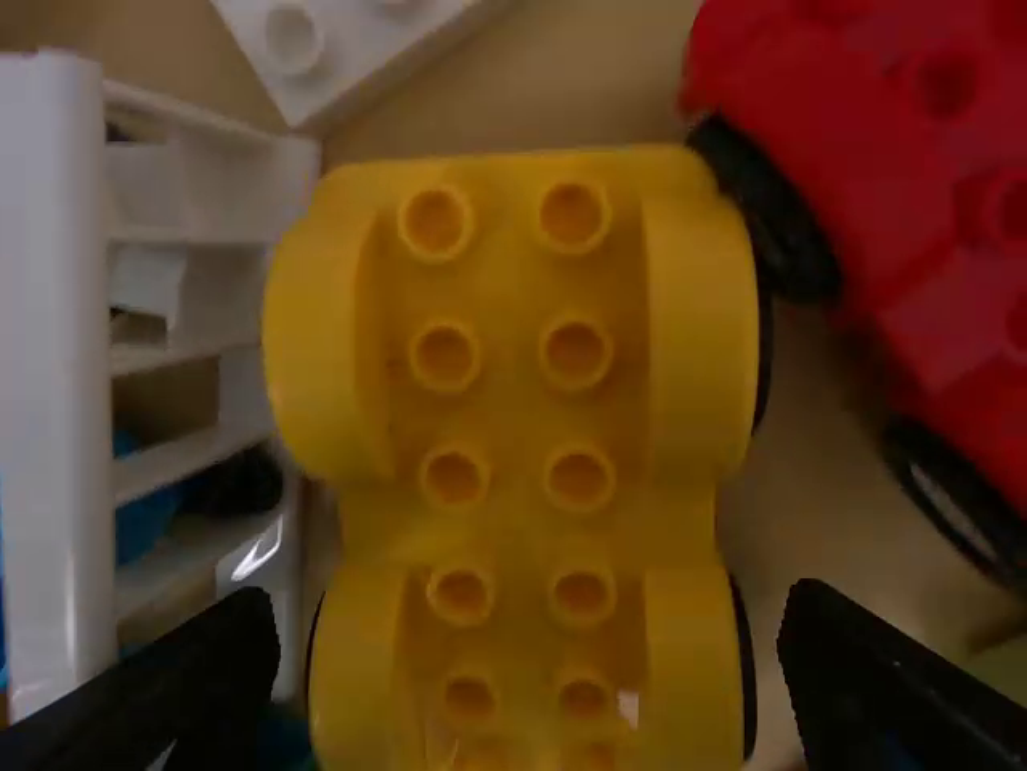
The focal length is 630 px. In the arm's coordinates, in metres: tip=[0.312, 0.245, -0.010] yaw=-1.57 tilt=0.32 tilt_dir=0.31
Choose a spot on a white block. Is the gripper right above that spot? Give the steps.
White block: at (355, 39)
Going straight down, the gripper lands at: (530, 619)
Error right in the image: about -0.026 m
Error up in the image: about 0.086 m
Image right, in the arm's axes = (cos(yaw), sin(yaw)) = (cos(-1.57), sin(-1.57)) = (0.001, -1.000)
Image up, in the arm's axes = (-sin(yaw), cos(yaw)) = (1.000, 0.001)
Move = error right * image right + error up * image up = -0.026 * (0.001, -1.000) + 0.086 * (1.000, 0.001) = (0.086, 0.026) m
Goal = tip + move = (0.312, 0.245) + (0.086, 0.026) = (0.398, 0.271) m
Length of the move = sqrt(0.086^2 + 0.026^2) = 0.090 m
Lined up (within 0.02 m)? 0.090 >= 0.02, so no
